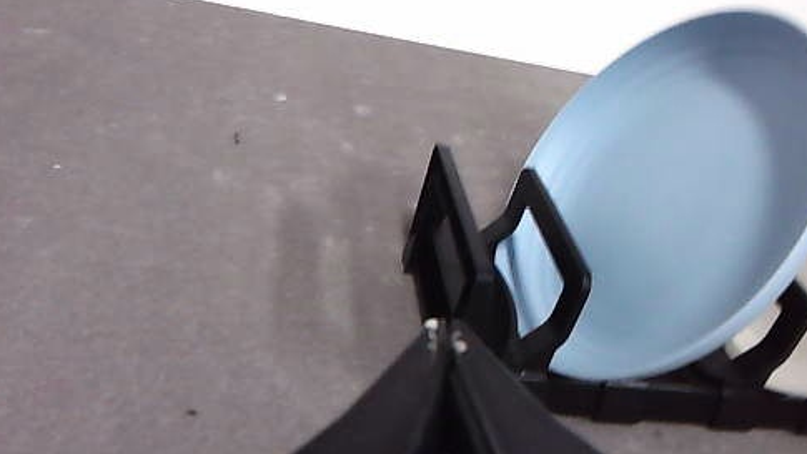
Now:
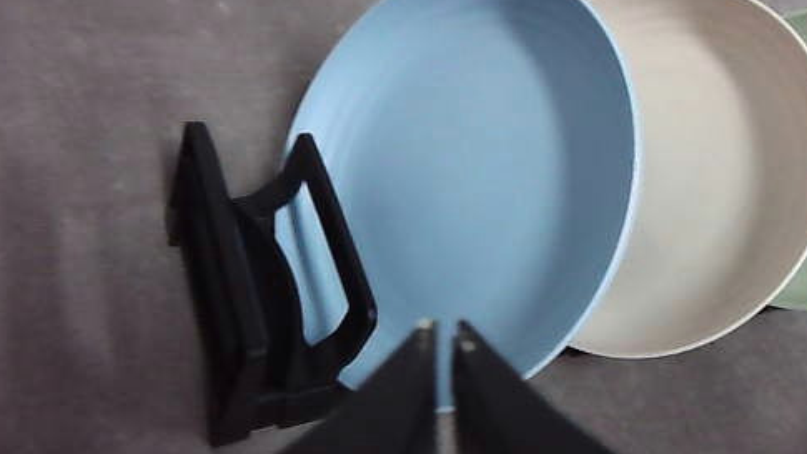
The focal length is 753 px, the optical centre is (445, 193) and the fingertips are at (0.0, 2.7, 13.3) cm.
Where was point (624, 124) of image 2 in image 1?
out of view
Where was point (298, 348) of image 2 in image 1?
[513, 337]
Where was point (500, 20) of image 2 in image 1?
[716, 72]
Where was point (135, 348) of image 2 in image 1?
[372, 332]
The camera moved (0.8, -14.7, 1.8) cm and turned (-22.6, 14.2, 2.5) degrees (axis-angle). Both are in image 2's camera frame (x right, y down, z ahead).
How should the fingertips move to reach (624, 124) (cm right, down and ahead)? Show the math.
In image 1: out of view, so can't triangulate
Estimated depth ≈ 29.2 cm
Right of the camera = (x − centre x) × depth ÷ focal length = (624 − 445) × 29.2 ÷ 753 = 6.9 cm
Down from the camera = (y − centre y) × depth ÷ focal length = (124 − 193) × 29.2 ÷ 753 = -2.7 cm
From the fingertips = (right, down, depth) − fingertips = (6.9, -2.7, 29.2) − (0.0, 2.7, 13.3) = (6.9, -5.4, 15.9) cm
Would closing now pinch that exact spot? no
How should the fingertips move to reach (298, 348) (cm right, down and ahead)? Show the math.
In image 1: (513, 337)
Lens distortion: small
With the camera's turn undone = (513, 337) rotated by (22.6, -14.2, -2.5) degrees = (322, 36)
Disparity in y = 36 − 348 = -312 px
Pixels from centre = 36 − 193 = -157 px
Depth = (focal length × move down − pixels from centre × move ahead) ÷ disparity = (753 × (-14.7) − (-157) × 1.8) ÷ (-312) = (-11069.1 − (-282.6)) ÷ (-312) = -10786.5 ÷ (-312) = 34.6 cm
Right of the camera = (x − centre x) × depth ÷ focal length = (298 − 445) × 34.6 ÷ 753 = -6.8 cm
Down from the camera = (y − centre y) × depth ÷ focal length = (348 − 193) × 34.6 ÷ 753 = 7.1 cm
From the fingertips = (right, down, depth) − fingertips = (-6.8, 7.1, 34.6) − (0.0, 2.7, 13.3) = (-6.8, 4.4, 21.3) cm
Would closing now pinch that exact spot? no
